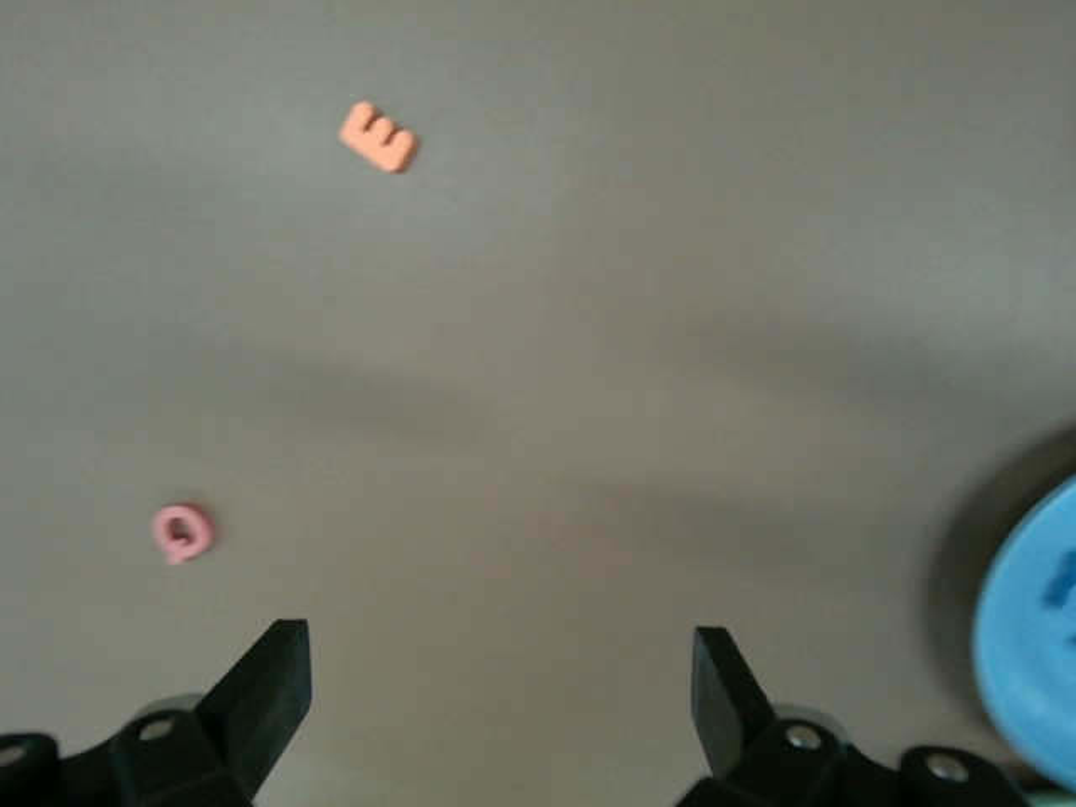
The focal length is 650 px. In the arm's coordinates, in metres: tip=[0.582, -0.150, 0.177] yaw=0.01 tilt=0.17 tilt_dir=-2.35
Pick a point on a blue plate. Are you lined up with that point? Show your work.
Blue plate: at (1026, 614)
Going straight down, the gripper lands at: (566, 456)
Error right in the picture ≈ 0.232 m
Error up in the picture ≈ -0.078 m
Picture right, in the arm's axes = (cos(yaw), sin(yaw)) = (cos(0.01), sin(0.01)) = (1.000, 0.010)
Picture up, in the arm's axes = (-sin(yaw), cos(yaw)) = (-0.010, 1.000)
Move = error right × picture right + error up × picture up = 0.232 × (1.000, 0.010) + (-0.078) × (-0.010, 1.000) = (0.233, -0.076) m
New position = tip + move = (0.582, -0.150) + (0.233, -0.076) = (0.815, -0.226) m
Length of the move = √(0.233² + (-0.076)²) = 0.245 m
Lined up (within 0.02 m)? 0.245 ≥ 0.02, so no
